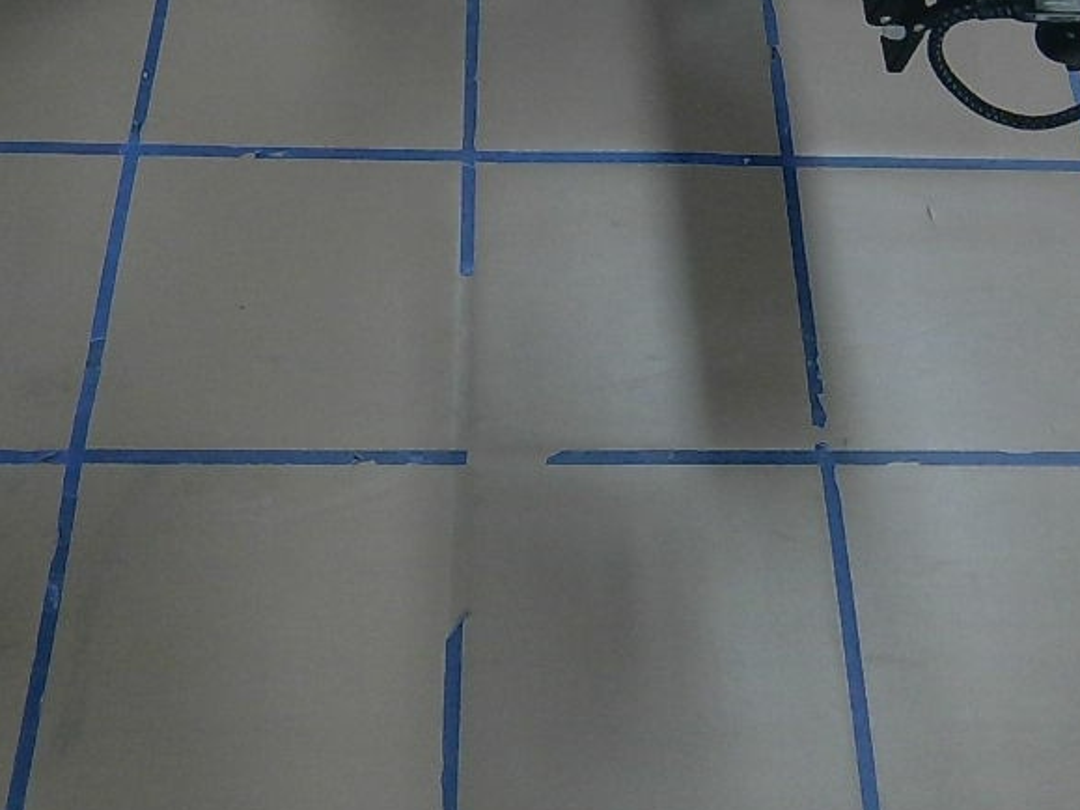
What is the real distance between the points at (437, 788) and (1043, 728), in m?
0.36
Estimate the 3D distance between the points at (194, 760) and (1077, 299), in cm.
66.5
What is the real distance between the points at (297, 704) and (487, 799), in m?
0.12
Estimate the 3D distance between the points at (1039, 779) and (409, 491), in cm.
42.0
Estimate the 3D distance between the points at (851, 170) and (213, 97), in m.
0.49
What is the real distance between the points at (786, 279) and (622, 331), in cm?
12.8
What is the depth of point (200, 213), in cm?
93.7
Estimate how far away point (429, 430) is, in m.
0.86
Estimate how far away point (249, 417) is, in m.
0.86
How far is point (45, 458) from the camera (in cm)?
83.6
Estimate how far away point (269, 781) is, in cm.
74.7
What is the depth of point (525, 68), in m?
1.01
